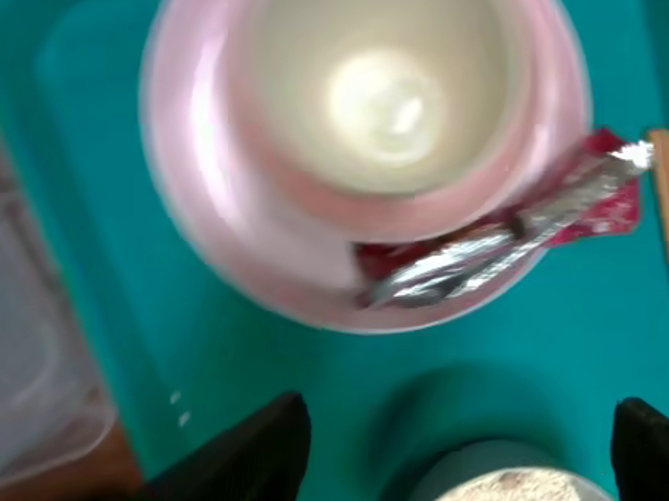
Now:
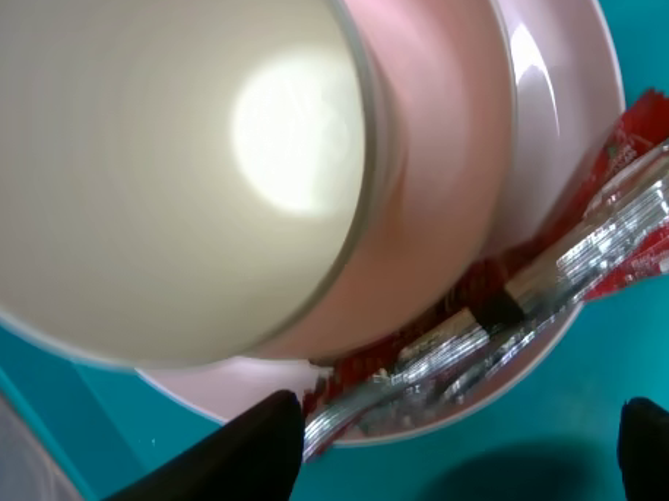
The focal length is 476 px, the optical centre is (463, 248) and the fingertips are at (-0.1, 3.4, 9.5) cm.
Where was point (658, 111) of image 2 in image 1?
[604, 138]
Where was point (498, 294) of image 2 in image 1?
[512, 217]
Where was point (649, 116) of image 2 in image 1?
[599, 140]
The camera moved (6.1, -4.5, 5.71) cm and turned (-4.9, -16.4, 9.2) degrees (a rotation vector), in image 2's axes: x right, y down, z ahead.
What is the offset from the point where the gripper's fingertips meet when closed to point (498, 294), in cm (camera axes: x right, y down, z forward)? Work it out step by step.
Same point in image 1: (512, 217)
Lens distortion: small
Without the rotation = (512, 217) rotated by (4.9, 16.4, -9.2) degrees = (649, 152)
Parallax in x = 649 − 498 = 151 px
Pixels from centre = 649 − 463 = 186 px
Depth = (focal length × move right − pixels from centre × move ahead) ÷ parallax = (476 × 6.1 − 186 × 5.71) ÷ 151 = (2903.6 − 1062.06) ÷ 151 = 1841.54 ÷ 151 = 12.2 cm
Right of the camera = (x − centre x) × depth ÷ focal length = (498 − 463) × 12.2 ÷ 476 = 0.9 cm
Down from the camera = (y − centre y) × depth ÷ focal length = (294 − 248) × 12.2 ÷ 476 = 1.2 cm
From the fingertips = (right, down, depth) − fingertips = (0.9, 1.2, 12.2) − (-0.1, 3.4, 9.5) = (1.0, -2.2, 2.7) cm
Is that point where the fingertips would close? no
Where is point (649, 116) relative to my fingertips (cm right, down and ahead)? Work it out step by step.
Same point in image 1: (599, 140)
Lens distortion: small
Without the rotation = (599, 140) rotated by (4.9, 16.4, -9.2) degrees = (743, 42)
Parallax in x = 743 − 649 = 94 px
Pixels from centre = 743 − 463 = 280 px
Depth = (focal length × move right − pixels from centre × move ahead) ÷ parallax = (476 × 6.1 − 280 × 5.71) ÷ 94 = (2903.6 − 1598.8) ÷ 94 = 1304.8 ÷ 94 = 13.9 cm
Right of the camera = (x − centre x) × depth ÷ focal length = (649 − 463) × 13.9 ÷ 476 = 5.4 cm
Down from the camera = (y − centre y) × depth ÷ focal length = (116 − 248) × 13.9 ÷ 476 = -3.9 cm
From the fingertips = (right, down, depth) − fingertips = (5.4, -3.9, 13.9) − (-0.1, 3.4, 9.5) = (5.5, -7.3, 4.4) cm
Is that point where the fingertips would close? no
